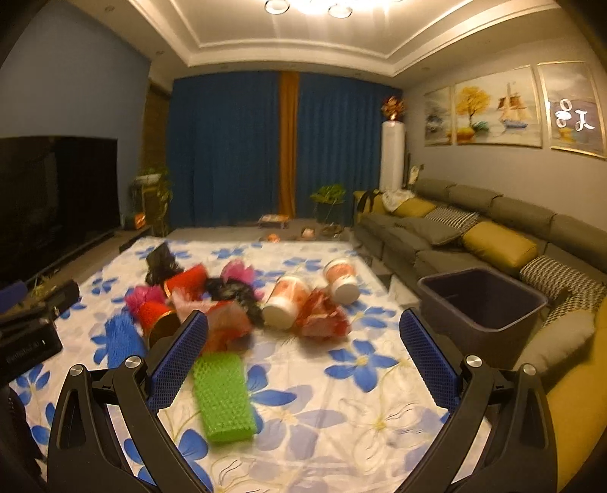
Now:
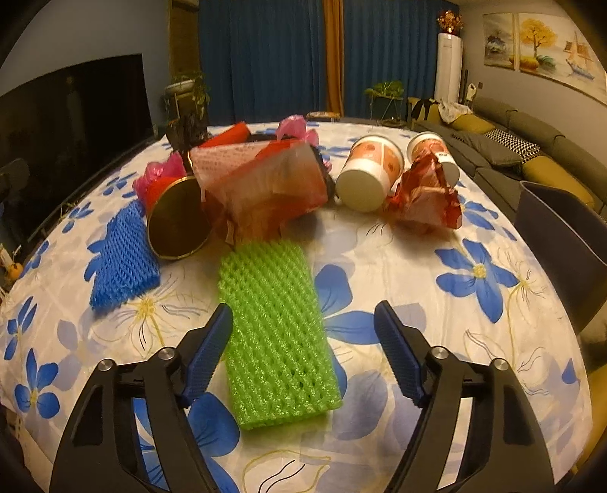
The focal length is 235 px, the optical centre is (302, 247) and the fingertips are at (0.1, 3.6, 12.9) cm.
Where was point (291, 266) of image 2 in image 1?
[231, 366]
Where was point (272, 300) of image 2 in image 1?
[222, 382]
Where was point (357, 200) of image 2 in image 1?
[276, 323]
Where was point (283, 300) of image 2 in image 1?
[227, 382]
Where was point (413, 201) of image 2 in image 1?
[307, 323]
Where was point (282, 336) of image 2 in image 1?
[227, 398]
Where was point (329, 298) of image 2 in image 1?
[255, 383]
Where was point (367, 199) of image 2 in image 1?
[282, 322]
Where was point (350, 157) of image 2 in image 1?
[272, 293]
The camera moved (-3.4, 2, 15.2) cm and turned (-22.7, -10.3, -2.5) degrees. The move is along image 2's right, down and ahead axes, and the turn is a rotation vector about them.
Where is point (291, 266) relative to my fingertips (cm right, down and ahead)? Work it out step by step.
In image 1: (231, 366)
Lens distortion: too large to triangulate
Depth ≈ 17.3 cm
Right of the camera = (x - centre x) × depth / focal length = (291 - 302) × 17.3 / 235 = -0.8 cm
Down from the camera = (y - centre y) × depth / focal length = (266 - 247) × 17.3 / 235 = 1.4 cm
From the fingertips = (right, down, depth) - fingertips = (-0.8, 1.4, 17.3) - (0.1, 3.6, 12.9) = (-0.9, -2.2, 4.4) cm
If I closed now, would that point be between the fingertips? no
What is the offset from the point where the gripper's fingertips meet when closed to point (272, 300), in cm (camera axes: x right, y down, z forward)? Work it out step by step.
In image 1: (222, 382)
Lens distortion: too large to triangulate
Depth ≈ 14.6 cm
Right of the camera = (x - centre x) × depth / focal length = (272 - 302) × 14.6 / 235 = -1.9 cm
Down from the camera = (y - centre y) × depth / focal length = (300 - 247) × 14.6 / 235 = 3.3 cm
From the fingertips = (right, down, depth) - fingertips = (-1.9, 3.3, 14.6) - (0.1, 3.6, 12.9) = (-2.0, -0.3, 1.7) cm
If I closed now, would that point be between the fingertips? no
